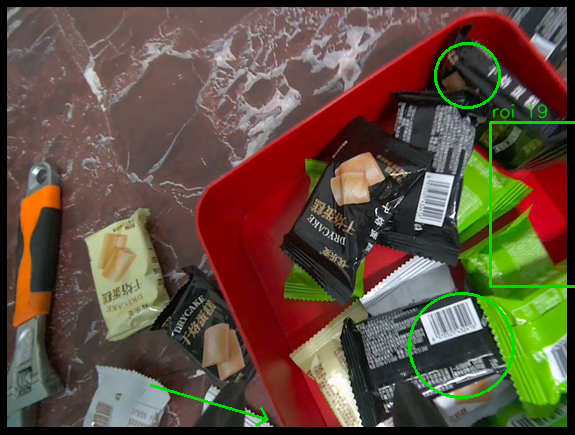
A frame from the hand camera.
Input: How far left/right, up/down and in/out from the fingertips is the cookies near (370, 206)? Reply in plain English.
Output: 0.030 m right, 0.027 m up and 0.086 m forward to reach the cookies near (370, 206).
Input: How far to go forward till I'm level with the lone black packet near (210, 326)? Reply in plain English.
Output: Looks like 0.079 m.
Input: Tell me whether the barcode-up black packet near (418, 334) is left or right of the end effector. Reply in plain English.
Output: The answer is right.
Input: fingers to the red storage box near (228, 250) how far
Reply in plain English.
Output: It measures 0.102 m.
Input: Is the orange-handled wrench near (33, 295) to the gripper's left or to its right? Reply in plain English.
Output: Left, as far as I can tell.
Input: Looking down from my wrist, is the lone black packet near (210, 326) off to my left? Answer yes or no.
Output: yes
